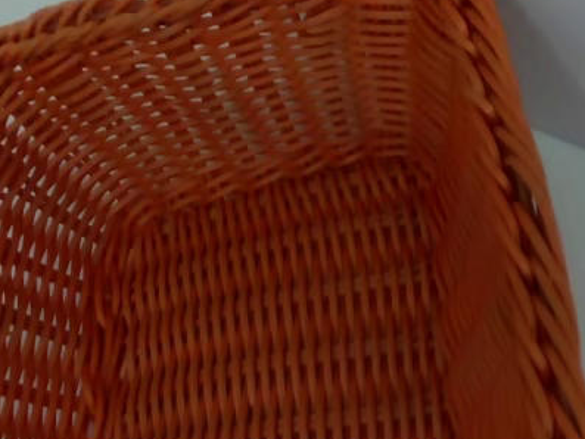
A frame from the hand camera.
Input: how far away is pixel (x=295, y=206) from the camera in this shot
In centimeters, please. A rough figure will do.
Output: 35 centimeters
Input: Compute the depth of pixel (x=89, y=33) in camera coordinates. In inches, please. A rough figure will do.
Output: 12 inches
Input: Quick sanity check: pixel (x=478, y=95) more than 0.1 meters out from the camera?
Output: yes
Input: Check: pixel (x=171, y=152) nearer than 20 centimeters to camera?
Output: no
